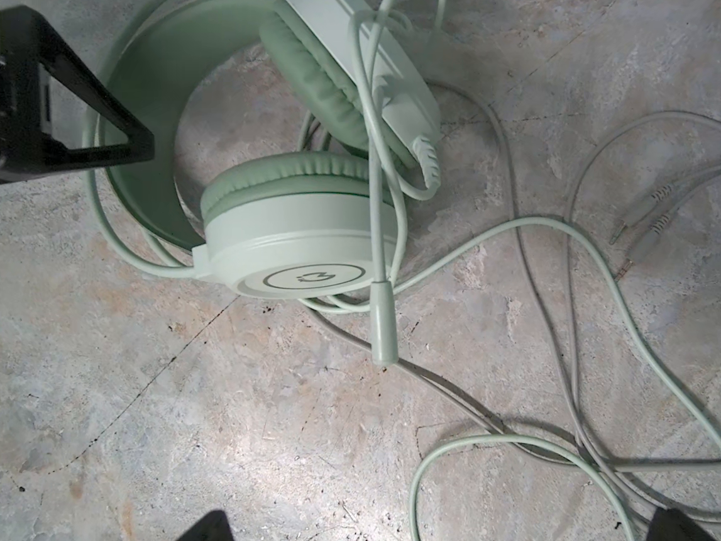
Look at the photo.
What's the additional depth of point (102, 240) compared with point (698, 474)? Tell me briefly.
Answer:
It's 5.2in farther away.
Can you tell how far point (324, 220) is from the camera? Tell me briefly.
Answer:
The camera is 7.7in from point (324, 220).
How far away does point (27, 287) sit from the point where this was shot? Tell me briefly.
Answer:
Roughly 13.9in from the viewpoint.
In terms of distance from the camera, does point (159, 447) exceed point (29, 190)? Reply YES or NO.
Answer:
NO.
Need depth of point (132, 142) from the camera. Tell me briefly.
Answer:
Estimated at 10.9in.
